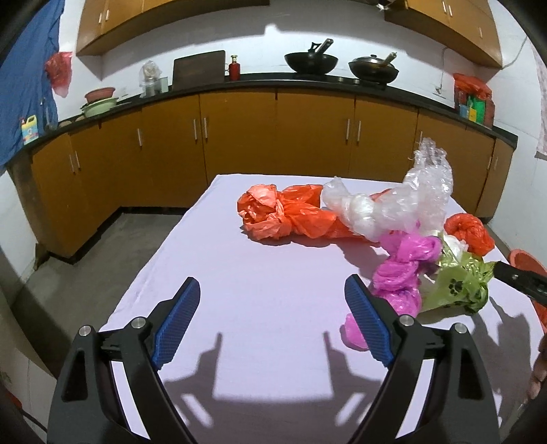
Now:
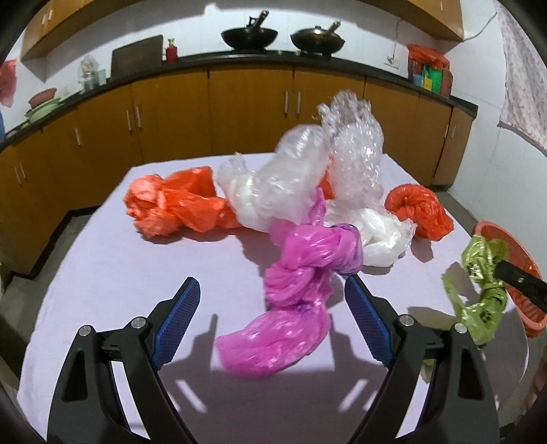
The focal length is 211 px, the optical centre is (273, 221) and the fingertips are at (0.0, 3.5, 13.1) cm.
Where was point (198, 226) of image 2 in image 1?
[311, 233]
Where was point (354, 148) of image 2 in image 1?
[430, 184]
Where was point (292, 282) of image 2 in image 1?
[404, 271]
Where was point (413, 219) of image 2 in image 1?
[465, 240]
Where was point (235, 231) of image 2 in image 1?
[337, 240]
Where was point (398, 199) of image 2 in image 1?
[453, 225]
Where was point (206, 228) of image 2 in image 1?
[317, 235]
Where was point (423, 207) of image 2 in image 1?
[472, 230]
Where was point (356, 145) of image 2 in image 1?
[433, 182]
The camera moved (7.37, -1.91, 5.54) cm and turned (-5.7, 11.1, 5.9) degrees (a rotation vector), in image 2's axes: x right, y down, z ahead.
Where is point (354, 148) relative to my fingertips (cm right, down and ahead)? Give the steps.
Same point in image 1: (430, 184)
Lens distortion: too large to triangulate
Depth ≈ 15.1 cm
Right of the camera ≈ 6.4 cm
Down from the camera ≈ -5.8 cm
From the fingertips = (right, down, depth) − fingertips = (6.4, -5.8, 15.1) − (0.0, 3.5, 13.1) = (6.4, -9.3, 2.0) cm
Between the fingers? no
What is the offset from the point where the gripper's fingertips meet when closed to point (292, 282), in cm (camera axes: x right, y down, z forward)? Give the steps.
Same point in image 1: (404, 271)
Lens distortion: too large to triangulate
Depth ≈ 12.0 cm
Right of the camera ≈ 1.2 cm
Down from the camera ≈ 3.6 cm
From the fingertips = (right, down, depth) − fingertips = (1.2, 3.6, 12.0) − (0.0, 3.5, 13.1) = (1.2, 0.1, -1.1) cm
Between the fingers? yes
